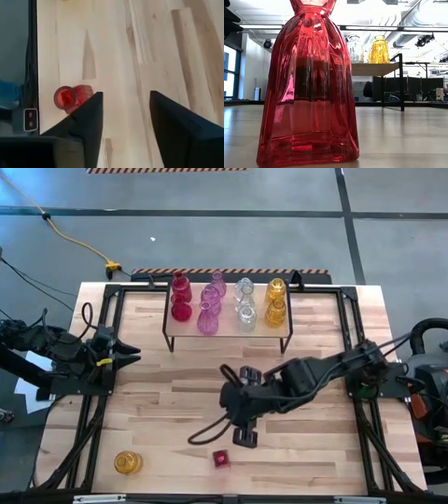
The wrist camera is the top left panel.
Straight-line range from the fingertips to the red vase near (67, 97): 7.6 in.
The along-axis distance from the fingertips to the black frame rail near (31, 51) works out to 12.5 in.
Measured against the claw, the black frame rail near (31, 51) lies left.
